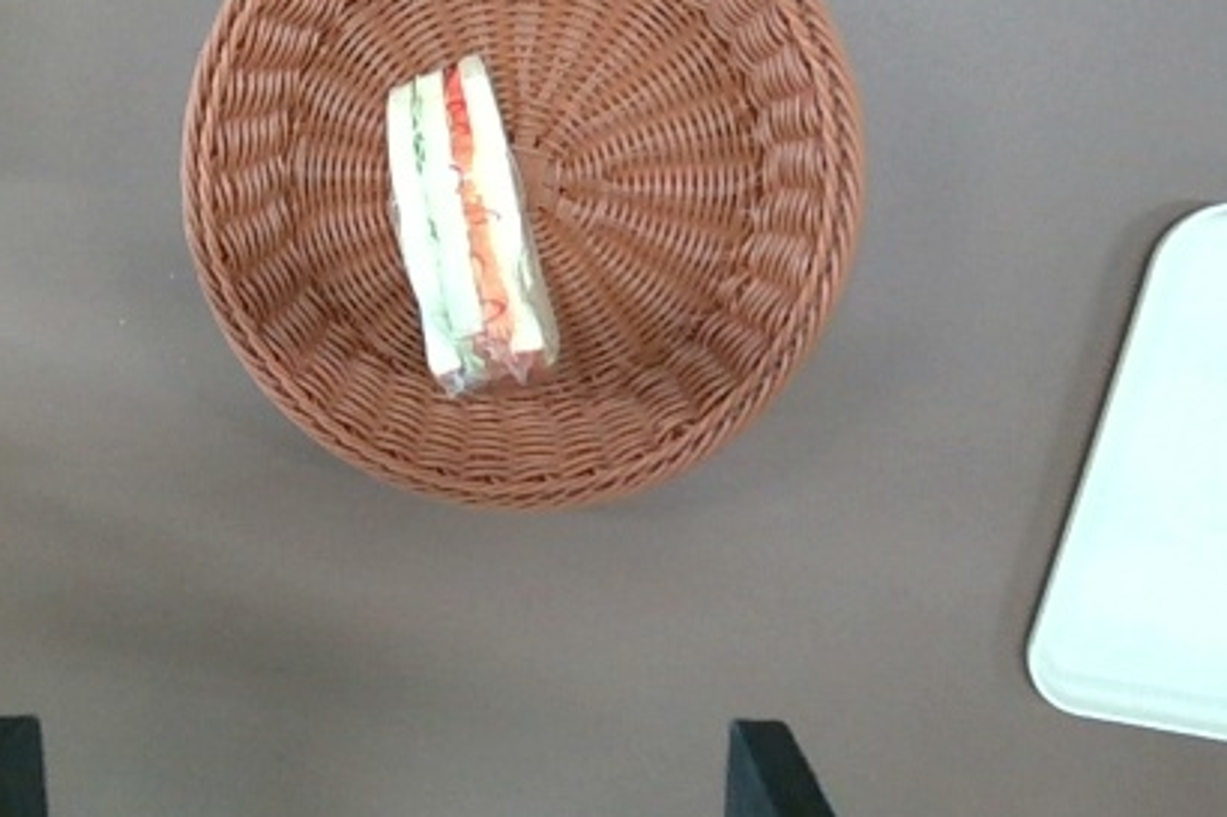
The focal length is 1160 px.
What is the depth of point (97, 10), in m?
0.547
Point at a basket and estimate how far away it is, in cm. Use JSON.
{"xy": [662, 52], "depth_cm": 52.2}
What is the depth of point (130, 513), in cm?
61.1
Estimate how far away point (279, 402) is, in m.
0.535
